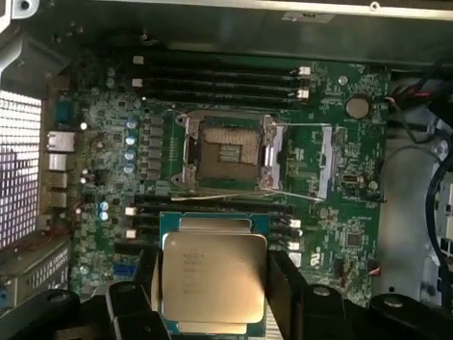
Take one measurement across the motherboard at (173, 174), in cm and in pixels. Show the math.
Real size ≈ 30.4 cm
Opposite edges: (49, 171), (380, 179)
Size in the image = √((380 - 49)² + (179 - 171)²) = 331 px
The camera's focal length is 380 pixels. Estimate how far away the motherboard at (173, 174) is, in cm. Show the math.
Depth = focal length · real size / size in the image = 380 · 30.4 / 331 = 34.9 cm
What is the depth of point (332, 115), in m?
0.351
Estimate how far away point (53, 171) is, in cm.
34.3
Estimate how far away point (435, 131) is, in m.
0.360
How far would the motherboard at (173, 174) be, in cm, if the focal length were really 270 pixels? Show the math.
Depth = focal length · real size / size in the image = 270 · 30.4 / 331 = 24.8 cm
